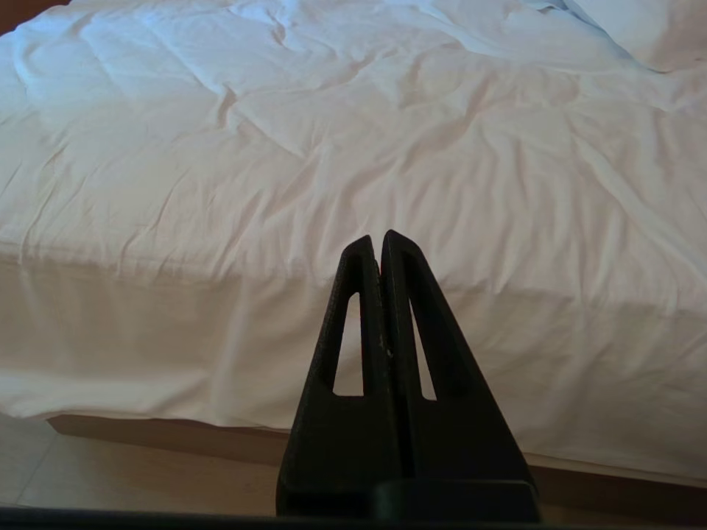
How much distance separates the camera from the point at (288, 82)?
I'd estimate 25.6in.
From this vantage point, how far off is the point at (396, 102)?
Estimated at 23.4in.
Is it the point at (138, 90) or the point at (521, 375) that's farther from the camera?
My answer is the point at (138, 90).
